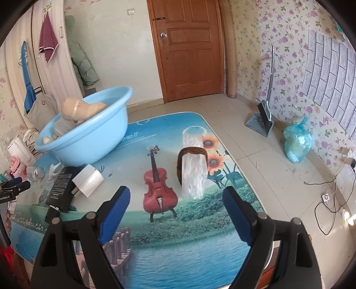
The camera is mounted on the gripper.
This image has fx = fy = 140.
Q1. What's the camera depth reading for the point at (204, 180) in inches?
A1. 5.2 inches

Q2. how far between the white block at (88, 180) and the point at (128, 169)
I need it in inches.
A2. 2.8 inches

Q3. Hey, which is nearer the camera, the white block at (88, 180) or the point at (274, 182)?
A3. the white block at (88, 180)

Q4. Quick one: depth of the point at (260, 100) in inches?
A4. 48.0 inches

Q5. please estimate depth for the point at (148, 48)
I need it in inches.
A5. 46.9 inches

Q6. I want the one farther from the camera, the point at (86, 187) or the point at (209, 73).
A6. the point at (209, 73)

